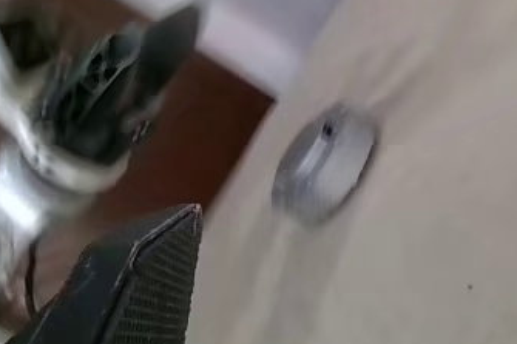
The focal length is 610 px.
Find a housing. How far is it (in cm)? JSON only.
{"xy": [324, 162], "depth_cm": 43.5}
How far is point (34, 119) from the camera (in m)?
0.343
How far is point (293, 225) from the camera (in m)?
0.501
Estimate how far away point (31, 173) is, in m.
0.363
